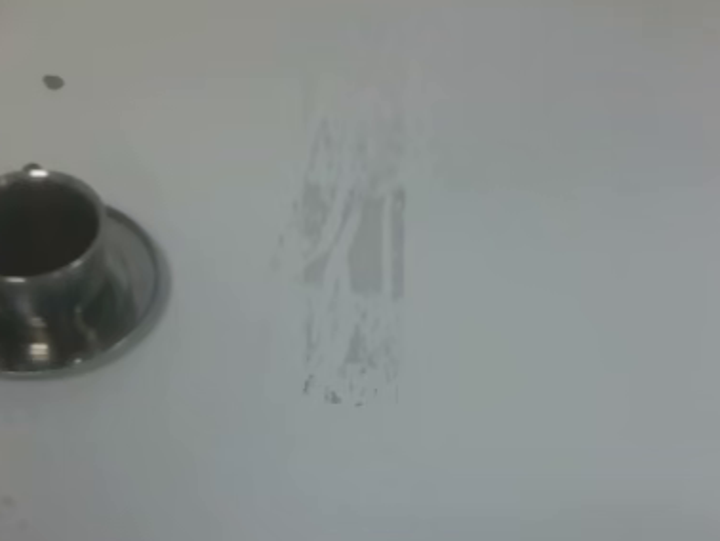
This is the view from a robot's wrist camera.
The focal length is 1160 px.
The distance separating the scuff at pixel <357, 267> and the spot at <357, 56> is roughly 14.4 cm.
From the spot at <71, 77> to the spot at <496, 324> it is 24.3 cm.
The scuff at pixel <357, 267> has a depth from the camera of 50.0 cm.
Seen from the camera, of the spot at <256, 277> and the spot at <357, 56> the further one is the spot at <357, 56>.
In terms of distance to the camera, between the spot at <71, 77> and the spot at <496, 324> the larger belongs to the spot at <71, 77>.
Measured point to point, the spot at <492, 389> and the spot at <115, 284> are 15.7 cm apart.
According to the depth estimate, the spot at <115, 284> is 46.8 cm from the camera.
